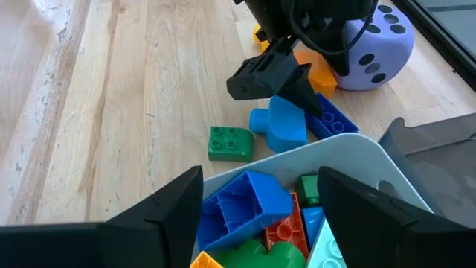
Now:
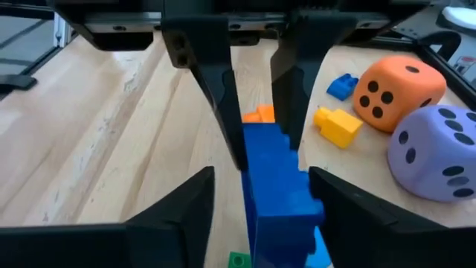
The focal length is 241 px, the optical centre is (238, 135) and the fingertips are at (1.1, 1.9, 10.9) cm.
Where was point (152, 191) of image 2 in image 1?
[114, 128]
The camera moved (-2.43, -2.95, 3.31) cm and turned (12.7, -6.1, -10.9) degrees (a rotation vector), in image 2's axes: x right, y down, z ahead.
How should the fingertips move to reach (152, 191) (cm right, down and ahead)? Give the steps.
Match in image 1: (114, 128)
Lens distortion: small
With the camera's turn undone = (114, 128) rotated by (-12.7, 6.1, 10.9) degrees = (142, 160)
Parallax in y = 160 - 191 = -31 px
Pixels from centre = 160 - 135 = 25 px
Depth = (focal length * move down - pixels from centre * move ahead) / parallax = (241 * (-2.95) - 25 * 3.31) / (-31) = (-710.95 - 82.75) / (-31) = -793.7 / (-31) = 25.6 cm
Right of the camera = (x - centre x) * depth / focal length = (152 - 238) * 25.6 / 241 = -9.1 cm
Down from the camera = (y - centre y) * depth / focal length = (191 - 135) * 25.6 / 241 = 5.9 cm
Offset = (right, down, depth) - fingertips = (-9.1, 5.9, 25.6) - (1.1, 1.9, 10.9) = (-10.2, 4.0, 14.7) cm
Between the fingers? no
